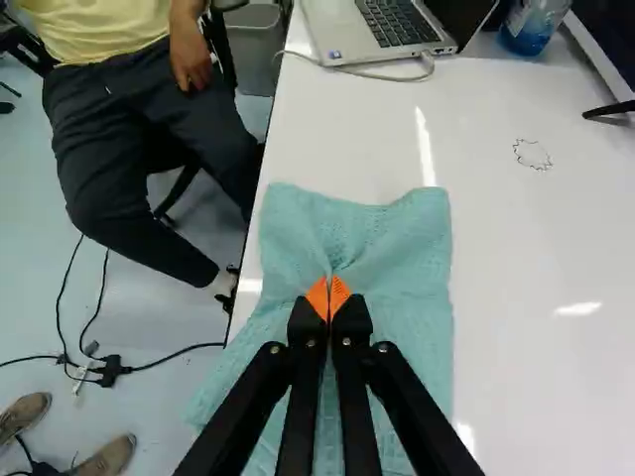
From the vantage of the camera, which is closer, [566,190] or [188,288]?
[566,190]

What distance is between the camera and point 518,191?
0.892 ft

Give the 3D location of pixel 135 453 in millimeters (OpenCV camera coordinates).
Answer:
(-665, 716, 793)

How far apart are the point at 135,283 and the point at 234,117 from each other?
2.839 ft

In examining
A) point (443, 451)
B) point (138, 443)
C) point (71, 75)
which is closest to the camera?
point (443, 451)

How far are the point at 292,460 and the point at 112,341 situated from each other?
1225 millimetres

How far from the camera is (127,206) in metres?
0.576

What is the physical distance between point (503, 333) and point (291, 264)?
20.0cm

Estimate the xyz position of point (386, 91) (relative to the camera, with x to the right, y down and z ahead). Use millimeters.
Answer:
(86, -225, 338)

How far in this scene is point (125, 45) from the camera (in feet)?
1.811

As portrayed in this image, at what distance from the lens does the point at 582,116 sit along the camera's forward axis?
328 mm

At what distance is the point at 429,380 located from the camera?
0.184 meters

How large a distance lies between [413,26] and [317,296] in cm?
49.0

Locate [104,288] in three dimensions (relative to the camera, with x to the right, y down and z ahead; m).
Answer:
(-0.954, 0.171, 1.001)

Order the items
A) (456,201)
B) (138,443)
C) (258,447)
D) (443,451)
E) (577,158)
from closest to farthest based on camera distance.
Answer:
(443,451)
(258,447)
(456,201)
(577,158)
(138,443)

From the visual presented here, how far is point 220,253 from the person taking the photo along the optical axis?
1.071 m

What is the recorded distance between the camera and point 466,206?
0.262 meters

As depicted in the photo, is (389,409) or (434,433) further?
(389,409)

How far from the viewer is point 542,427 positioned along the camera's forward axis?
18.0cm

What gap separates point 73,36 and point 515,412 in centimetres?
101.9

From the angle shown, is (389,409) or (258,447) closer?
(389,409)

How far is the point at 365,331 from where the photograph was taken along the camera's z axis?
0.132 meters

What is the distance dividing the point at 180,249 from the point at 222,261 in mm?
356
